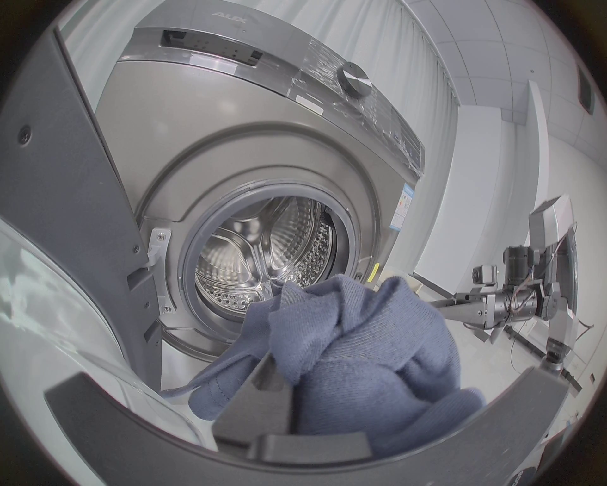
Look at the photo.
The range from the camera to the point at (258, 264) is 561 mm.
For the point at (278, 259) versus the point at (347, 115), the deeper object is the point at (278, 259).
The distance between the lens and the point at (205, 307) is 257 mm.
